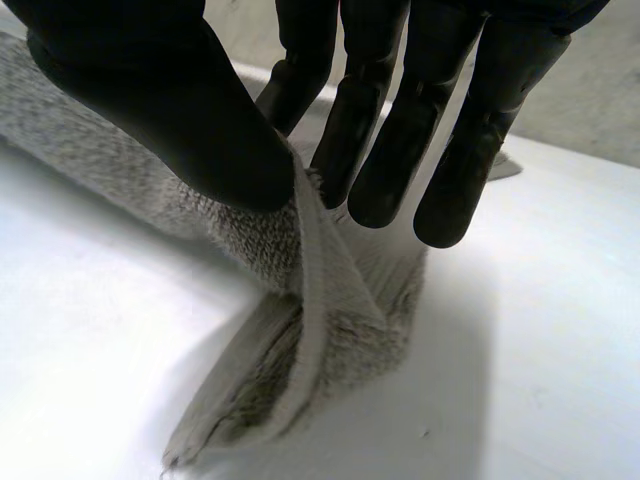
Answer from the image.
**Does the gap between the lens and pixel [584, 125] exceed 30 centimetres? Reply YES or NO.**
YES

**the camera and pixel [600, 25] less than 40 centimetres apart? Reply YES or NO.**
NO

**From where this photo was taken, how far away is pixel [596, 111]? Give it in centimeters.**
51.6 centimetres

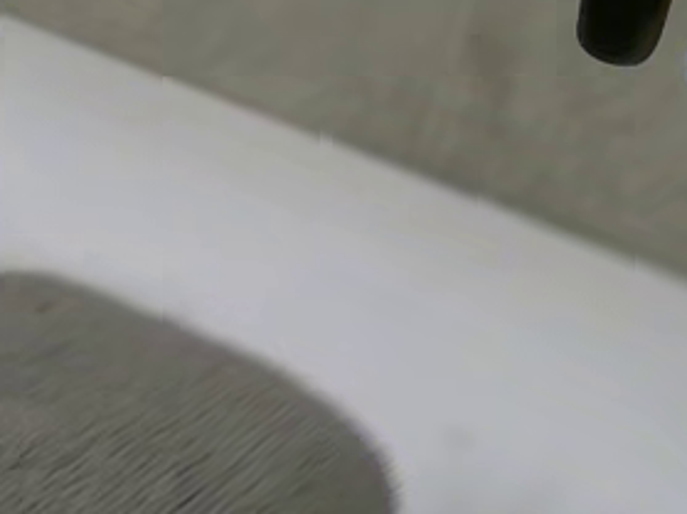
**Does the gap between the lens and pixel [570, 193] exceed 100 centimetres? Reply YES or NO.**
NO

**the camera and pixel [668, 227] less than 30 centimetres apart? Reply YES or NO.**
NO

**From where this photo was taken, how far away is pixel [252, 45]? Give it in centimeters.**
81.8 centimetres

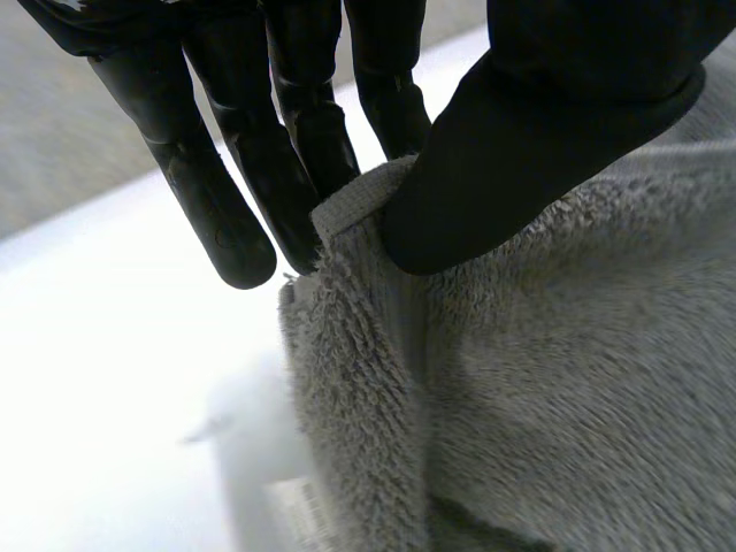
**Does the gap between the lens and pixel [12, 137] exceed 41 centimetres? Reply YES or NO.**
YES

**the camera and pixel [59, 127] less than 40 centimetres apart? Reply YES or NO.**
NO

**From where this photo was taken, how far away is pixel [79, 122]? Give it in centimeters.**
62.3 centimetres

